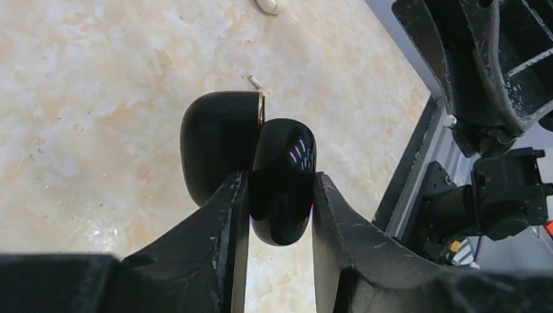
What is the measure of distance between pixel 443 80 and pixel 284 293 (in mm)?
240

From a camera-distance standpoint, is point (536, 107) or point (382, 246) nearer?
point (382, 246)

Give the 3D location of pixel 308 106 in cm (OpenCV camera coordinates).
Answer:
(3.7, -5.9, 48.3)

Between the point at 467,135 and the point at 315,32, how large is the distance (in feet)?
1.317

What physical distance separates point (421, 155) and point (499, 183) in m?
0.163

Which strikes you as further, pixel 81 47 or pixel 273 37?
pixel 273 37

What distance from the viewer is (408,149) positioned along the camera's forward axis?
0.599 metres

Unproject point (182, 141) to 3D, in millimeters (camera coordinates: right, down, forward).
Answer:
(-33, -5, 147)

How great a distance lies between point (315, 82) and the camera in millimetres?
509

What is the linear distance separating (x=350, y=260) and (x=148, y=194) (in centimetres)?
26.9

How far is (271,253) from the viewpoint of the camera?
0.376 metres

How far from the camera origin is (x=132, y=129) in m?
0.329

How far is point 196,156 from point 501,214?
41.4 cm

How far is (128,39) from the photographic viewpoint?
13.96 inches

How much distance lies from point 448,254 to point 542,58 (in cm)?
38.4

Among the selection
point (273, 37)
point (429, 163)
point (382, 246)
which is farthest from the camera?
point (429, 163)

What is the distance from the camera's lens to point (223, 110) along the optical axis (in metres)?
0.141

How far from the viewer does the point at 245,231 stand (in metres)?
0.122

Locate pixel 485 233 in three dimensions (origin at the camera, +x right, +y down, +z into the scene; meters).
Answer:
(0.239, 0.087, 0.473)

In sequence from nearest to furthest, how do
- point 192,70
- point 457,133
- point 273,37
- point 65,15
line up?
point 457,133 → point 65,15 → point 192,70 → point 273,37

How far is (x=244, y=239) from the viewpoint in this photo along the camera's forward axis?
0.402 feet

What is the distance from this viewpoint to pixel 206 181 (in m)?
0.146

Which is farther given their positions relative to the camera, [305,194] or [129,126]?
[129,126]
